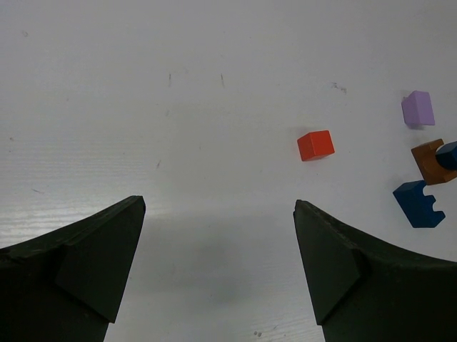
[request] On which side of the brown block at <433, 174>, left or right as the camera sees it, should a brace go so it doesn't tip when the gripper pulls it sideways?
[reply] Left
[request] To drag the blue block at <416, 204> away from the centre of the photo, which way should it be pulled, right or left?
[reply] Right
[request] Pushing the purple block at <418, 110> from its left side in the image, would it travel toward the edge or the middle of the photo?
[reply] The edge
